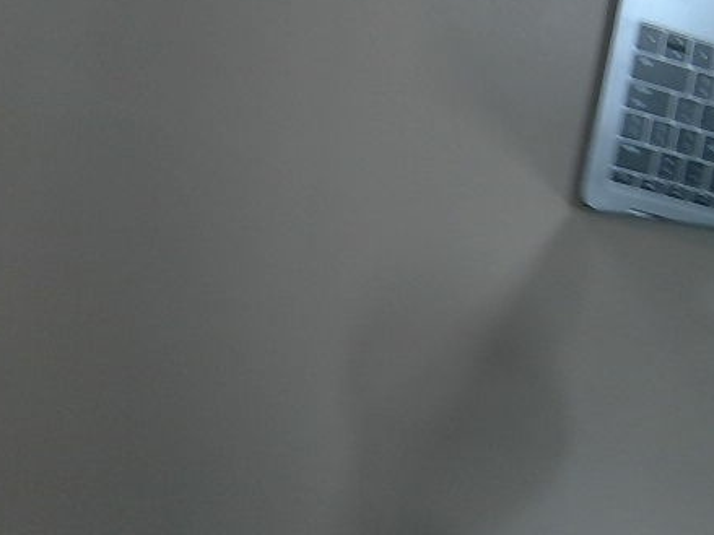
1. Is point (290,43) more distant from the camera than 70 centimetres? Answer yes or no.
No
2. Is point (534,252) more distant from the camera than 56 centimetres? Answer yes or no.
No
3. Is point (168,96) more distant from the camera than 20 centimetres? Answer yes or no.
Yes
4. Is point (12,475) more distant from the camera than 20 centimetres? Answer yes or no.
Yes
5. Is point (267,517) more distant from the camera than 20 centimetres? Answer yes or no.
Yes
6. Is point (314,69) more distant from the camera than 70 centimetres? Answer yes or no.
No
